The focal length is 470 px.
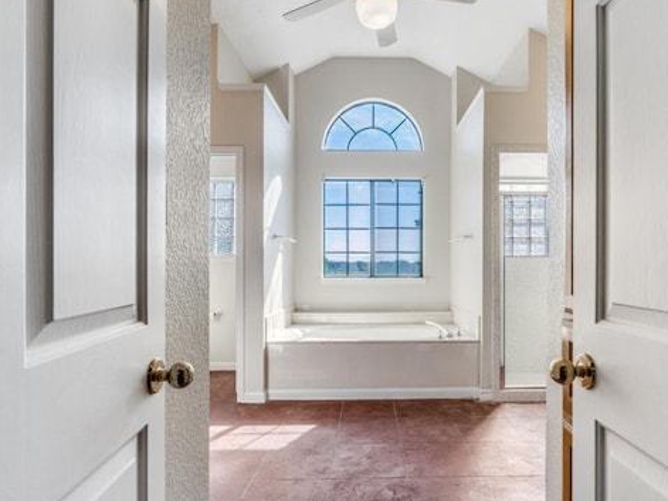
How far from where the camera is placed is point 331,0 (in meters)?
2.68

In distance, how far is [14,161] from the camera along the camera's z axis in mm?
503

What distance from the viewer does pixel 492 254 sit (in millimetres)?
3595

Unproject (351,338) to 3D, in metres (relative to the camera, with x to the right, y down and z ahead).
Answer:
(0.15, 0.74, 3.92)

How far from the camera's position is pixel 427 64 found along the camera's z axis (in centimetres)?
499

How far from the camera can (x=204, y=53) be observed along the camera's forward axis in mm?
1510

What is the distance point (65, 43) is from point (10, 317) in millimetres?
337

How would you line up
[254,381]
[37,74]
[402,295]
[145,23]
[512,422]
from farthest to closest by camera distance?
1. [402,295]
2. [254,381]
3. [512,422]
4. [145,23]
5. [37,74]

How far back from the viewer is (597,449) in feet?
2.47

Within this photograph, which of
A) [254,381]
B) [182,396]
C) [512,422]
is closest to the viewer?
[182,396]

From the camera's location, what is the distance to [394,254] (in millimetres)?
5115

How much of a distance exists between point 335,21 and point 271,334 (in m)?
2.80

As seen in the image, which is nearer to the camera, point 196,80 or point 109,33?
point 109,33

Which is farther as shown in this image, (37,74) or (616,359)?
(616,359)

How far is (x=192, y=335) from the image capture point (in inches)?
53.2

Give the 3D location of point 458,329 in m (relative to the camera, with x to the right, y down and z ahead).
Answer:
(1.15, 0.73, 4.22)

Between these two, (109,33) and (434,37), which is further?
(434,37)

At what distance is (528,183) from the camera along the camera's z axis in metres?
3.83

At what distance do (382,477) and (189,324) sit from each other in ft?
4.94

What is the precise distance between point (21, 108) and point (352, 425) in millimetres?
2940

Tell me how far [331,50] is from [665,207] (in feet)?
15.5

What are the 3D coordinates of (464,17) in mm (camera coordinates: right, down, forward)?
(1087, -1919, 3871)

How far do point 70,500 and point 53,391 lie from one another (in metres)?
0.15
